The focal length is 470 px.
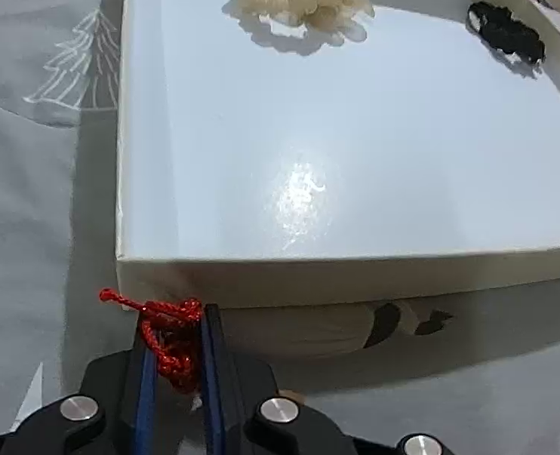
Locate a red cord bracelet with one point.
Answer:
(167, 337)

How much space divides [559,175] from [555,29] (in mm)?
154

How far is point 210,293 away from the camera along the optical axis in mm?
135

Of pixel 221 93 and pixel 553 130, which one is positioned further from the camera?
pixel 553 130

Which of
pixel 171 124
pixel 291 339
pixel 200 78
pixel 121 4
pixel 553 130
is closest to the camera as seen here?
pixel 291 339

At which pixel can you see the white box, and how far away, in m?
(404, 254), 0.135 m

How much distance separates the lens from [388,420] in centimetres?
14.2

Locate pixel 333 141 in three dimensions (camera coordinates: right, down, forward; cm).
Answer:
(2.5, -3.8, 20.7)

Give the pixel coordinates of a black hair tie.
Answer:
(506,32)

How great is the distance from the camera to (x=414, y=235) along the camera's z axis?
0.189m

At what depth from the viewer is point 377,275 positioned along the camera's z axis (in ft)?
0.466

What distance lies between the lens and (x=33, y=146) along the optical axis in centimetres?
16.6

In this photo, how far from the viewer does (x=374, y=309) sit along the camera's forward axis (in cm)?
16.3

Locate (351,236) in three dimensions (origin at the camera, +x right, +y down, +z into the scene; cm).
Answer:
(2.8, 0.4, 18.0)

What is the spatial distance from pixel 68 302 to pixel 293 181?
99 millimetres

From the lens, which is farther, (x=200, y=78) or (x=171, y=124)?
(x=200, y=78)

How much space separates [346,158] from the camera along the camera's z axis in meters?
0.203

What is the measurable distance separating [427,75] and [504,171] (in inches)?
2.93

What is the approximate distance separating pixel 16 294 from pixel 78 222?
0.034 m

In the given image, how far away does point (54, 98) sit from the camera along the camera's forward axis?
183 mm
